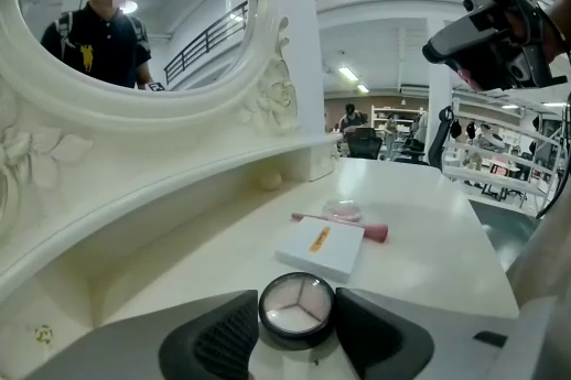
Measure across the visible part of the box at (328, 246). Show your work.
Real size ≈ 7.1 cm
Edges: (288, 233), (357, 257)
Size in pixels = √((357 − 288)² + (257 − 233)²) = 73 px
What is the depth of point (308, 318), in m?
0.080
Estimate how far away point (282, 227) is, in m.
0.204
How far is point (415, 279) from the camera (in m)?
0.119
